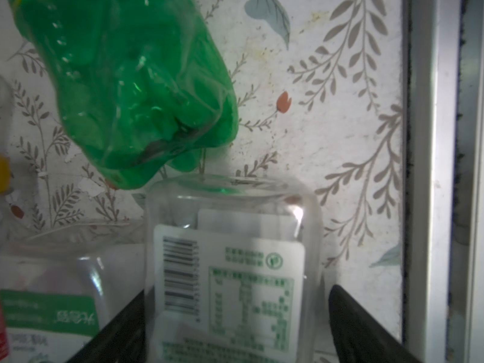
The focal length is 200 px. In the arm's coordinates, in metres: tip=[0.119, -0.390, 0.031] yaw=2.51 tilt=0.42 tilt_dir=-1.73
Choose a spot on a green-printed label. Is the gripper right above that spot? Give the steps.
Green-printed label: at (247, 290)
Where the gripper would land: (239, 299)
Error right in the image ≈ 0.007 m
Error up in the image ≈ 0.019 m
Image right, in the arm's axes = (cos(yaw), sin(yaw)) = (cos(2.51), sin(2.51)) = (-0.807, 0.590)
Image up, in the arm's axes = (-sin(yaw), cos(yaw)) = (-0.590, -0.807)
Move = error right × image right + error up × image up = 0.007 × (-0.807, 0.590) + 0.019 × (-0.590, -0.807) = (-0.017, -0.011) m
Goal = tip + move = (0.119, -0.390) + (-0.017, -0.011) = (0.102, -0.401) m
Length of the move = √((-0.017)² + (-0.011)²) = 0.02025 m
Lined up (within 0.02 m)? 0.02025 ≥ 0.02, so no
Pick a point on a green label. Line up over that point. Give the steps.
Green label: at (44, 299)
Where the gripper would land: (239, 299)
Error right in the image ≈ -0.078 m
Error up in the image ≈ 0.007 m
Image right, in the arm's axes = (cos(yaw), sin(yaw)) = (cos(2.51), sin(2.51)) = (-0.807, 0.590)
Image up, in the arm's axes = (-sin(yaw), cos(yaw)) = (-0.590, -0.807)
Move = error right × image right + error up × image up = -0.078 × (-0.807, 0.590) + 0.007 × (-0.590, -0.807) = (0.059, -0.052) m
Goal = tip + move = (0.119, -0.390) + (0.059, -0.052) = (0.178, -0.442) m
Length of the move = √(0.059² + (-0.052)²) = 0.079 m
Lined up before moving (within 0.02 m)? 0.079 ≥ 0.02, so no
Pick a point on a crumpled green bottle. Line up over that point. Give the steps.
Crumpled green bottle: at (139, 94)
Where the gripper would land: (239, 299)
Error right in the image ≈ -0.023 m
Error up in the image ≈ 0.079 m
Image right, in the arm's axes = (cos(yaw), sin(yaw)) = (cos(2.51), sin(2.51)) = (-0.807, 0.590)
Image up, in the arm's axes = (-sin(yaw), cos(yaw)) = (-0.590, -0.807)
Move = error right × image right + error up × image up = -0.023 × (-0.807, 0.590) + 0.079 × (-0.590, -0.807) = (-0.028, -0.077) m
Goal = tip + move = (0.119, -0.390) + (-0.028, -0.077) = (0.091, -0.467) m
Length of the move = √((-0.028)² + (-0.077)²) = 0.082 m
Lined up before moving (within 0.02 m)? 0.082 ≥ 0.02, so no
